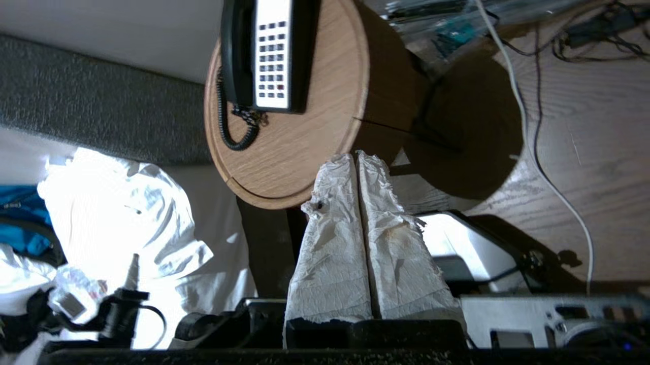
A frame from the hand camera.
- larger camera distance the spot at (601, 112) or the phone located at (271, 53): The spot at (601, 112)
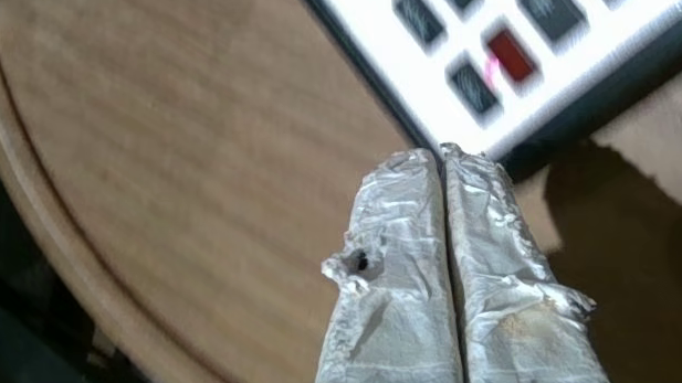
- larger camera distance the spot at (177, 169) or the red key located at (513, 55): The spot at (177, 169)
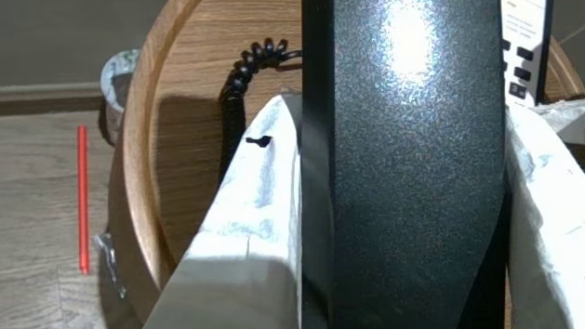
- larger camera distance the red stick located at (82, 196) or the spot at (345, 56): The red stick located at (82, 196)
